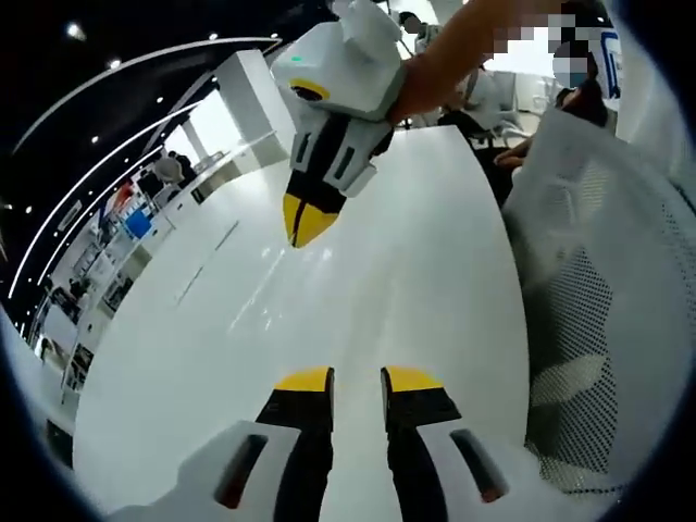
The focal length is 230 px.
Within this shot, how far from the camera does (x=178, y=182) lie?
268.0 cm

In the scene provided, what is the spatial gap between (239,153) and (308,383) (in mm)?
3884

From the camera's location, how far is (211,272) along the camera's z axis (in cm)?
41.9

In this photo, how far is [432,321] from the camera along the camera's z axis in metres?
0.206

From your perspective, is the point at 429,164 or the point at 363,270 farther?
the point at 429,164

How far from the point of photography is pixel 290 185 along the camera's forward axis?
7.63 inches

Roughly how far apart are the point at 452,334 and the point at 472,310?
0.032 metres

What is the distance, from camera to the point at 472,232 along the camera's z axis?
271mm

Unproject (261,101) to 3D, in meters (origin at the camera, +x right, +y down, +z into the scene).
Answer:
(-1.750, -3.010, 3.286)

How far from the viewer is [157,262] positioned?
661mm

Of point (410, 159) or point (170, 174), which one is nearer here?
point (410, 159)

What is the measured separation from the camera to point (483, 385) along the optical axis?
14.6cm

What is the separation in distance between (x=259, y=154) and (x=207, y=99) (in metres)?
2.462

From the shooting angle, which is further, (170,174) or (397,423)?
(170,174)

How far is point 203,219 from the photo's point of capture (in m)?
0.750

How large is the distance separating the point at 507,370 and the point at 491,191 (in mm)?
285

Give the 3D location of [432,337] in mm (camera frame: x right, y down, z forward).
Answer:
(71, 69, 194)

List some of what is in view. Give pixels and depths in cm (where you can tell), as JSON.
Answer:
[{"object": "white table", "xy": [435, 239], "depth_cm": 28.3}, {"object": "mesh chair", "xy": [593, 315]}, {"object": "bench", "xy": [413, 272], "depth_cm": 25.7}]
